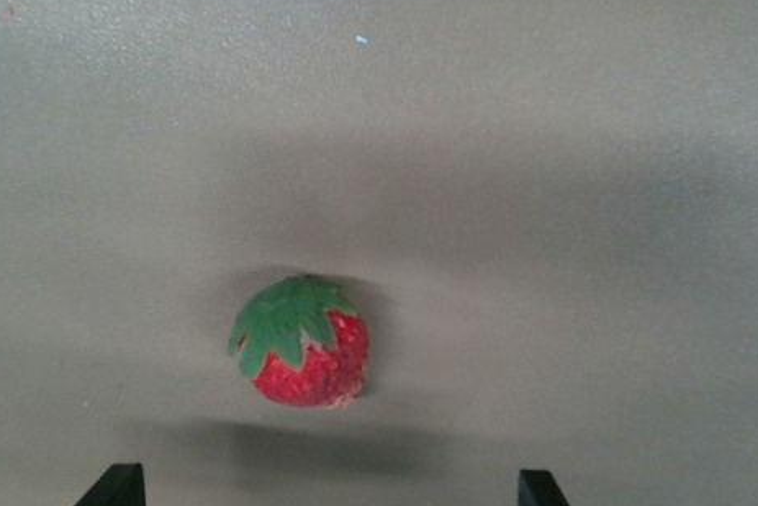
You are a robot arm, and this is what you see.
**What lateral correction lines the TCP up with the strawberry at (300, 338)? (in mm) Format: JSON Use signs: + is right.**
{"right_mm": -7}

